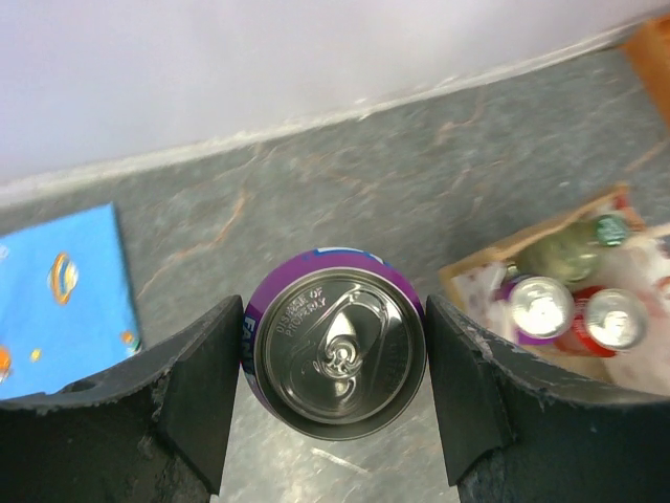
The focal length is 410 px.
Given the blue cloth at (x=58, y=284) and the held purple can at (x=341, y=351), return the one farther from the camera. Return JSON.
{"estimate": "blue cloth"}
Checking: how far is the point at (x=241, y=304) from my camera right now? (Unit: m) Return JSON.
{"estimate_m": 0.137}
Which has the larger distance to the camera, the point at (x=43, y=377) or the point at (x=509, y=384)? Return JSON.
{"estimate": "point at (x=43, y=377)"}
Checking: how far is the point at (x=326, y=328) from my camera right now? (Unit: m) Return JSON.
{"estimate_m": 0.125}
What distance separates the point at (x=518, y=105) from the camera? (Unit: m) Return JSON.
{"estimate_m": 0.530}
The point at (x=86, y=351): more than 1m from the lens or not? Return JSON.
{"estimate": false}
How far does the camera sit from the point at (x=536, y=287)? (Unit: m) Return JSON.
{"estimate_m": 0.360}
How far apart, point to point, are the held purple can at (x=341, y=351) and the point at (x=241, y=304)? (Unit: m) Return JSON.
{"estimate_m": 0.038}
